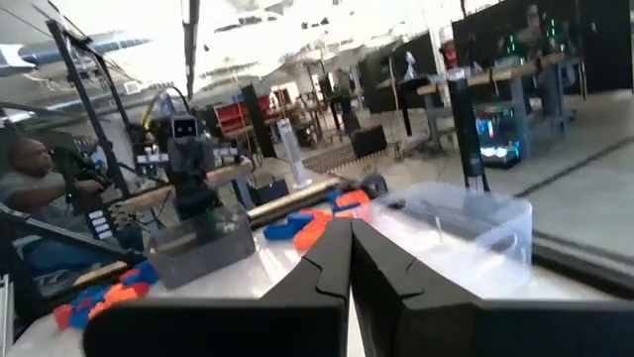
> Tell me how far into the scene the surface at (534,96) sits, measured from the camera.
about 3.1 metres
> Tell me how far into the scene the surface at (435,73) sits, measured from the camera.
about 3.5 metres
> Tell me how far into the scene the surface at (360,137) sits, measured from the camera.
about 3.9 metres
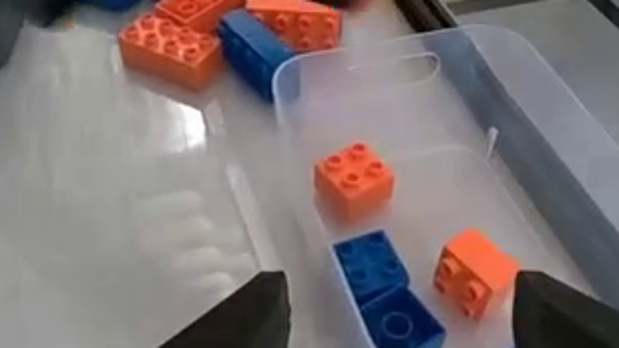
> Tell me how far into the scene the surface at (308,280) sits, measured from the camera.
about 0.3 metres
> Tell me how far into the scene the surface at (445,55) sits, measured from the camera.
about 0.4 metres
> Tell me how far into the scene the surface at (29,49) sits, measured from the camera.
about 0.5 metres
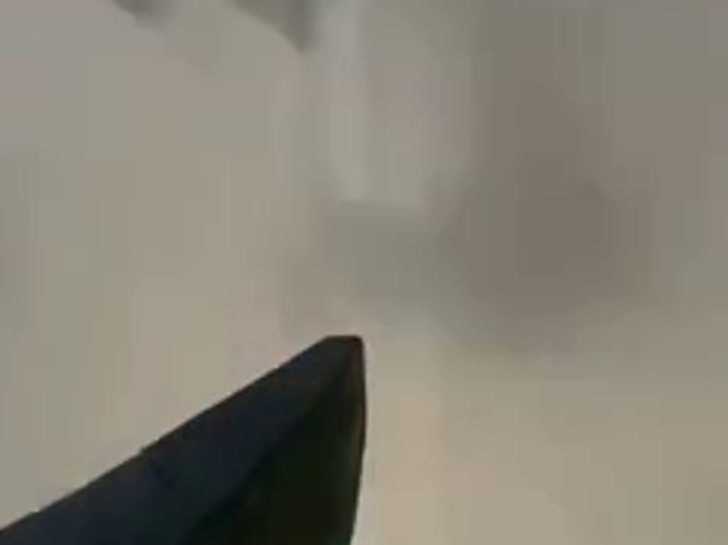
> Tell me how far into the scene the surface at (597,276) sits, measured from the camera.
about 0.3 metres
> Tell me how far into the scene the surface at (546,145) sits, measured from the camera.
about 0.3 metres
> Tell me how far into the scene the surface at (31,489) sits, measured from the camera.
about 0.3 metres
